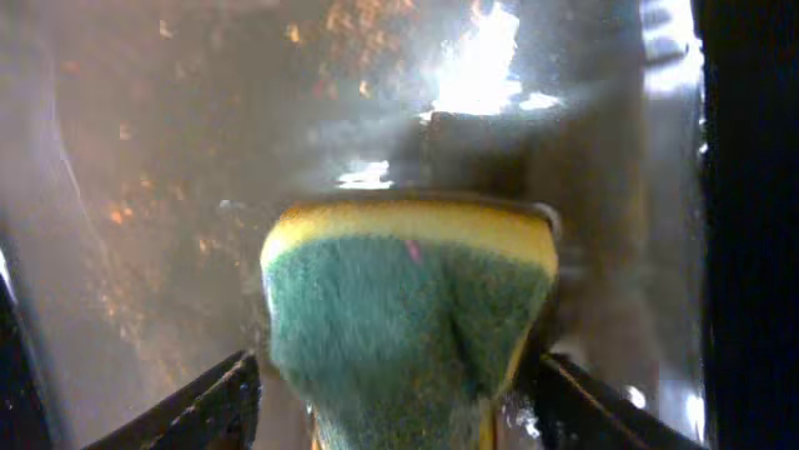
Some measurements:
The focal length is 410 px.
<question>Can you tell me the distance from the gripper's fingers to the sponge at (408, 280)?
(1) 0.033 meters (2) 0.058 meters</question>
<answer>1</answer>
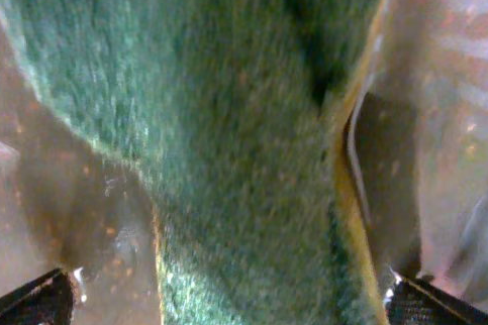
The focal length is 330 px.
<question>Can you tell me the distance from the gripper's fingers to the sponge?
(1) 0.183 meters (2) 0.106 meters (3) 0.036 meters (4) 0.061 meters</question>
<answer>4</answer>
